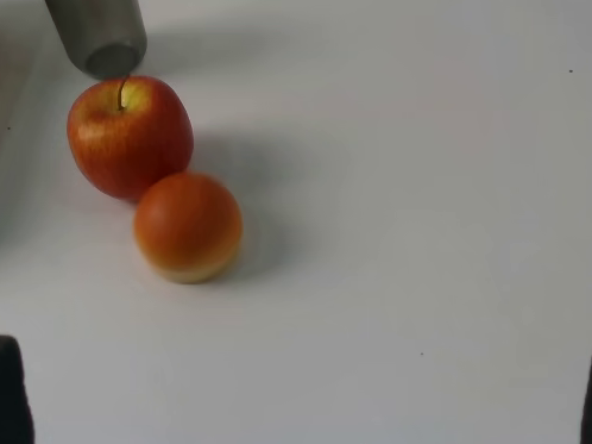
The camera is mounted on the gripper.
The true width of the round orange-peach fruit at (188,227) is 2.5 inches.
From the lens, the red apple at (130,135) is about 17.1 inches away.
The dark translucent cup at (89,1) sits 20.4 inches from the camera.
